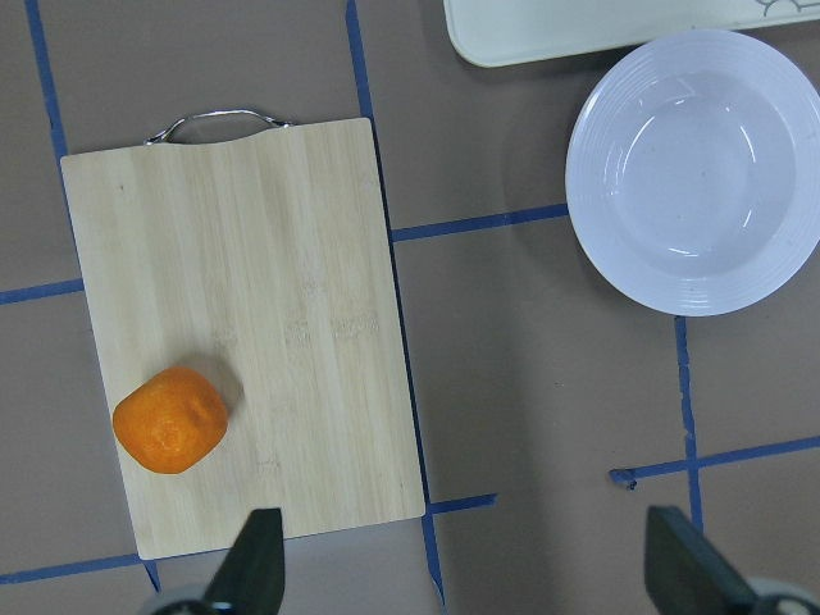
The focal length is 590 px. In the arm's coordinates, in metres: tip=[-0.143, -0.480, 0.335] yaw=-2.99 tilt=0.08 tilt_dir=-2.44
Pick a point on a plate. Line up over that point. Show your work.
Plate: pixel (693, 159)
Going straight down, the gripper lands at: (404, 351)
Gap right in the image ≈ 0.243 m
Gap up in the image ≈ 0.153 m
Image right, in the arm's axes = (cos(yaw), sin(yaw)) = (cos(-2.99), sin(-2.99)) = (-0.989, -0.151)
Image up, in the arm's axes = (-sin(yaw), cos(yaw)) = (0.151, -0.989)
Move = gap right × image right + gap up × image up = 0.243 × (-0.989, -0.151) + 0.153 × (0.151, -0.989) = (-0.217, -0.188) m
Target = tip + move = (-0.143, -0.480) + (-0.217, -0.188) = (-0.360, -0.668) m
Length of the move = √((-0.217)² + (-0.188)²) = 0.287 m
Lined up already (within 0.02 m)? 0.287 ≥ 0.02, so no
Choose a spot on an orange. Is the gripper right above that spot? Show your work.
Orange: pixel (169, 423)
Going straight down, the gripper lands at: (404, 351)
Gap right in the image ≈ -0.169 m
Gap up in the image ≈ -0.037 m
Image right, in the arm's axes = (cos(yaw), sin(yaw)) = (cos(-2.99), sin(-2.99)) = (-0.989, -0.151)
Image up, in the arm's axes = (-sin(yaw), cos(yaw)) = (0.151, -0.989)
Move = gap right × image right + gap up × image up = -0.169 × (-0.989, -0.151) + (-0.037) × (0.151, -0.989) = (0.162, 0.062) m
Target = tip + move = (-0.143, -0.480) + (0.162, 0.062) = (0.019, -0.418) m
Length of the move = √(0.162² + 0.062²) = 0.173 m
Lined up (within 0.02 m)? 0.173 ≥ 0.02, so no
